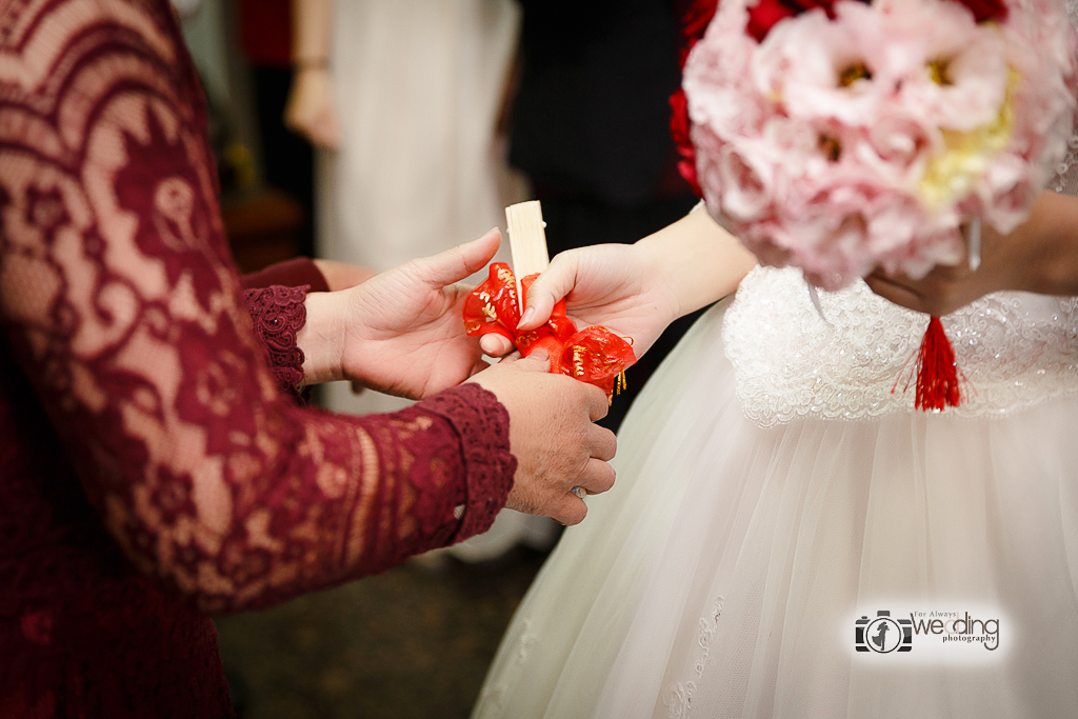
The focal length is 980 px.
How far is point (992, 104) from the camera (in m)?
0.457
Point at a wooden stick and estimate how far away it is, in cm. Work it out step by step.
Location: (526, 241)
Endpoints: (523, 313), (526, 203)
Apparent span = √((526 - 523)² + (313 - 203)²) = 110 px
True span ≈ 7.7 cm
Distance = focal length · true span / apparent span = 980 · 7.7 / 110 = 68.6 cm
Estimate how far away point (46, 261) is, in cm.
45.7
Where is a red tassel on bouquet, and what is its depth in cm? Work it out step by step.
Location: (937, 371)
Endpoints: (935, 316), (938, 411)
Apparent span = √((938 - 935)² + (411 - 316)²) = 95 px
True span ≈ 5.9 cm
Distance = focal length · true span / apparent span = 980 · 5.9 / 95 = 60.9 cm
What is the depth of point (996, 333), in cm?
64.0
